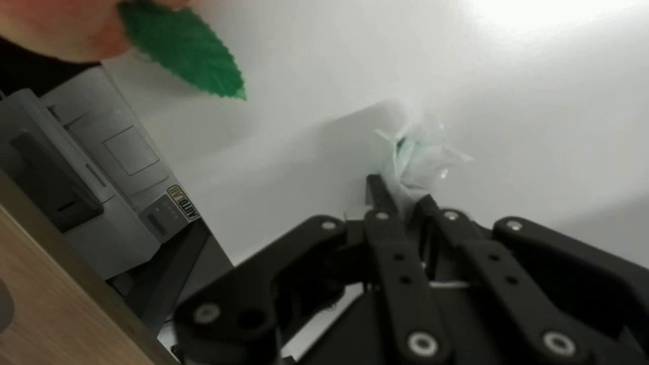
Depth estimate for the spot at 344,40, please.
0.169 meters
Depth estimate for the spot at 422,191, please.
0.150 meters
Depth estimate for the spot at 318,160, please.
0.191 meters
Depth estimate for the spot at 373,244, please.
0.103 meters
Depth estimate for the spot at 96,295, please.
0.330 meters
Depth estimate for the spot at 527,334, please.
0.070 meters
